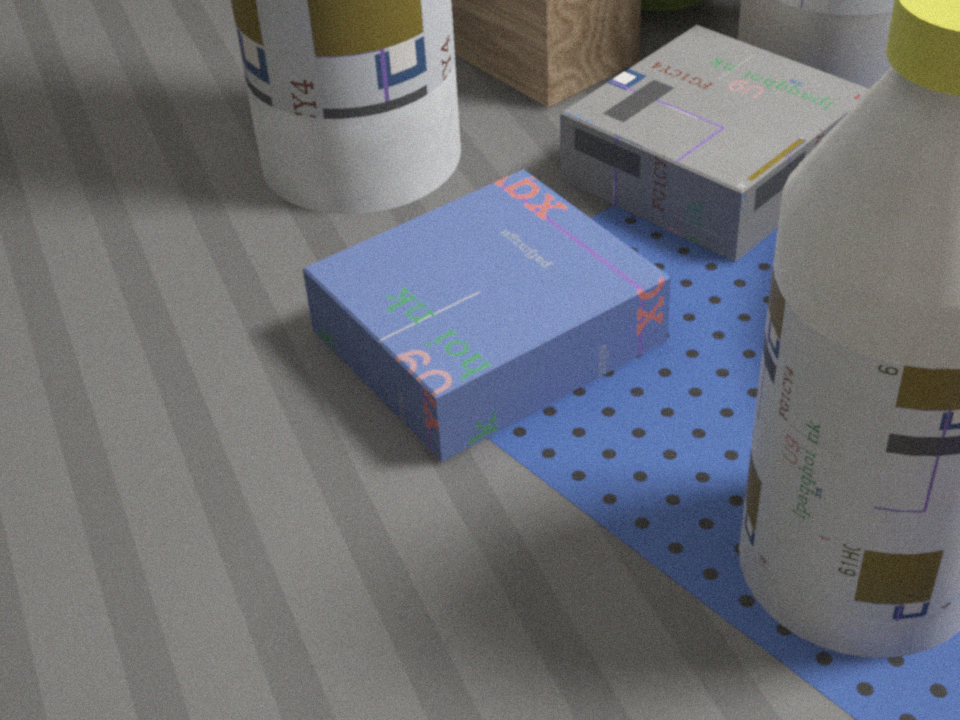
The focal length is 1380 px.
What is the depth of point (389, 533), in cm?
38.3
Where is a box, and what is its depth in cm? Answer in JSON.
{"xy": [486, 310], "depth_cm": 41.0}
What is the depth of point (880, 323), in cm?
27.6
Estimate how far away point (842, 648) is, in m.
0.345
